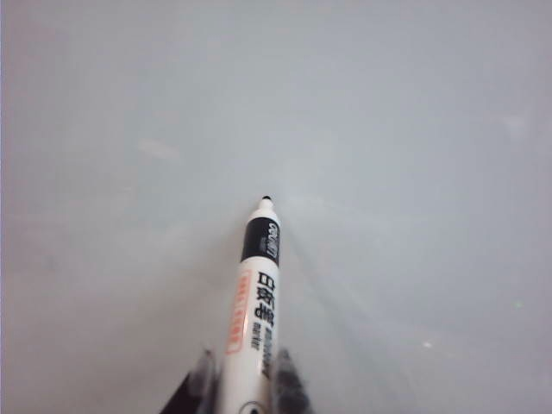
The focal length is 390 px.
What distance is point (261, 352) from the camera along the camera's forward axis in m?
0.097

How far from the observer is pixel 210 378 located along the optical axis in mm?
86

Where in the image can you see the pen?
(257, 297)

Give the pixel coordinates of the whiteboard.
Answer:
[388, 129]
